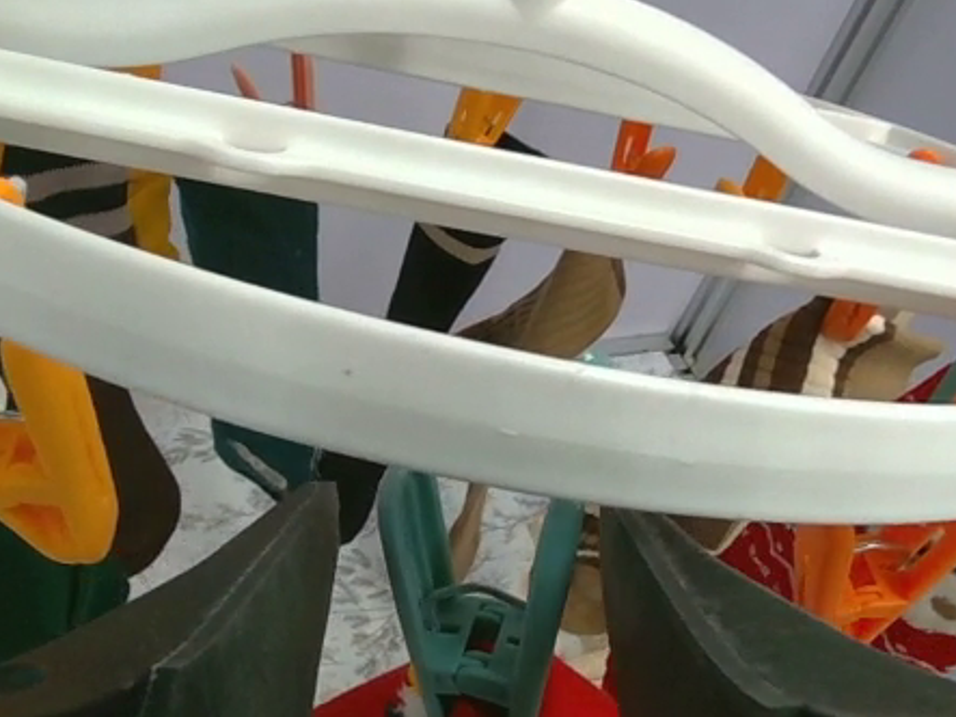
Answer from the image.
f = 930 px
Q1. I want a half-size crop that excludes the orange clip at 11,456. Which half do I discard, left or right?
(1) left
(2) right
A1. 1

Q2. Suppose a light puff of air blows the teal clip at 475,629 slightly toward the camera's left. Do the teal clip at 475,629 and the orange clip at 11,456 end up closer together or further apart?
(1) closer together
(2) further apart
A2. 1

